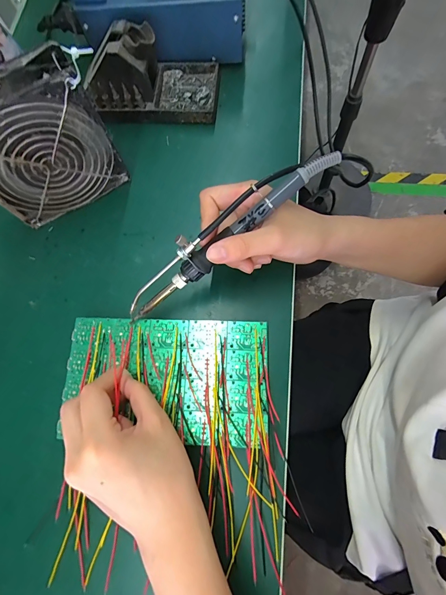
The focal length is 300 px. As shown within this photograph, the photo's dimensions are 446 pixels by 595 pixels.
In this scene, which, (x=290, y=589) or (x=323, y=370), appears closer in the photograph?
(x=323, y=370)

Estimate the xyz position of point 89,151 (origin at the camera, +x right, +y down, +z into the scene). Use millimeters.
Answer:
(-124, -135, 277)

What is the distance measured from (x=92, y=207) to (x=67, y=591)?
1.111ft

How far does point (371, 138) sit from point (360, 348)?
1.196 meters

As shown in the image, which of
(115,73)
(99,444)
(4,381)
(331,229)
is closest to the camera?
(99,444)

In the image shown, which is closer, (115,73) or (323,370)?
(115,73)

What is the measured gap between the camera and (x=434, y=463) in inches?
8.81

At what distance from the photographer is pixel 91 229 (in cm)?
31.8

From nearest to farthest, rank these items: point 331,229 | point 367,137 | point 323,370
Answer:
1. point 331,229
2. point 323,370
3. point 367,137

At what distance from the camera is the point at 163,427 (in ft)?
0.714

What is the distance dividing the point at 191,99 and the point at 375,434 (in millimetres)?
439

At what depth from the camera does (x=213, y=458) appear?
9.43 inches

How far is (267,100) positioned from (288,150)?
0.073 metres

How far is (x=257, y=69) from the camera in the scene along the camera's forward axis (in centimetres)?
37.1

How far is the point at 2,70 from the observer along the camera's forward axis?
0.729 ft

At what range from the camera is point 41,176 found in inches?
10.78

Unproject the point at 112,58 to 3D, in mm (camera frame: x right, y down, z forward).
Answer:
(-110, -238, 299)

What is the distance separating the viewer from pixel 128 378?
9.53 inches

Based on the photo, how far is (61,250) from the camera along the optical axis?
314mm

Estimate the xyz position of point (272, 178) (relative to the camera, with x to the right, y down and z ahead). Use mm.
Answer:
(37, -90, 227)

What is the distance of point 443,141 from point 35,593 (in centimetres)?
167.1

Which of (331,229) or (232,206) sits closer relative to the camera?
(232,206)

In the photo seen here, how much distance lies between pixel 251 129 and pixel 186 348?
0.261 metres
